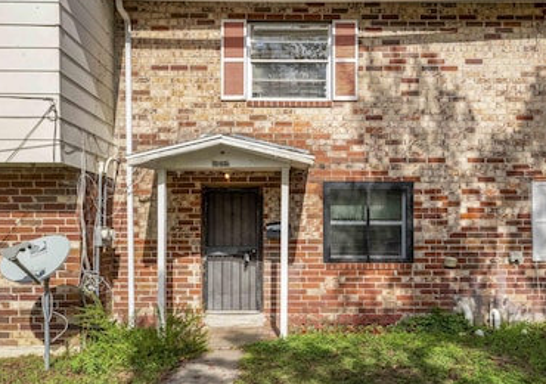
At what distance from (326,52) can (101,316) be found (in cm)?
503

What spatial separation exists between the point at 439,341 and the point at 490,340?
0.74 m

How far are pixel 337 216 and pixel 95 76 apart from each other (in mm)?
4161

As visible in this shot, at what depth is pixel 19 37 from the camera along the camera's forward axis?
528 cm

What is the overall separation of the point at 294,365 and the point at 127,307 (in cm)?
283

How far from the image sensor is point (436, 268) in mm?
7145

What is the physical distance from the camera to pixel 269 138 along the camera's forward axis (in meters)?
6.92

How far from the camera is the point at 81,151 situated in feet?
19.3

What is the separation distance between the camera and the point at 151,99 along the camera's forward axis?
686 cm

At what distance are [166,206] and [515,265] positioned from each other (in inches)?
212

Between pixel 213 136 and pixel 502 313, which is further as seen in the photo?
pixel 502 313

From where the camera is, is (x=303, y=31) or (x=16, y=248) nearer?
(x=16, y=248)

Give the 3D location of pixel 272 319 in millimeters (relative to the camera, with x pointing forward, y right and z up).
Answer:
(7201, -30, -1947)

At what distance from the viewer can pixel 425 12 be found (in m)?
6.91

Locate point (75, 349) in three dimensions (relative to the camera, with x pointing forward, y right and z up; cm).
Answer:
(601, -259, -203)

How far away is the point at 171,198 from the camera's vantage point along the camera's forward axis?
6.91 metres

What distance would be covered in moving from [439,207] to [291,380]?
3580 millimetres

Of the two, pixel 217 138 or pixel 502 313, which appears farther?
pixel 502 313

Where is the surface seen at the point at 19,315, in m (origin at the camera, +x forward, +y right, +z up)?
(5.90, -3.30, -1.58)

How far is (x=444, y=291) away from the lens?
716cm

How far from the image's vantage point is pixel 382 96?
700 centimetres
